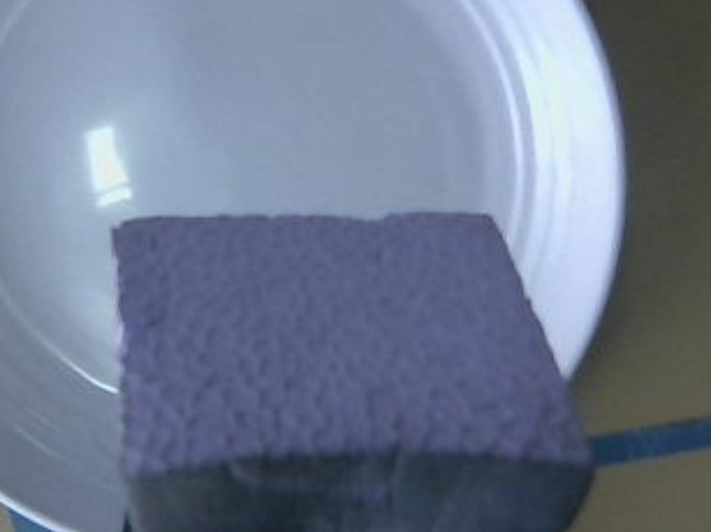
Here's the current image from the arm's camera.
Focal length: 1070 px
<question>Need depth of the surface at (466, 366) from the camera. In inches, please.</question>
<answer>roughly 5.4 inches</answer>
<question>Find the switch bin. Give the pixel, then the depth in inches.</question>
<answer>I can't find the switch bin in this picture.</answer>
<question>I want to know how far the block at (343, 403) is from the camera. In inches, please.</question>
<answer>roughly 5.2 inches</answer>
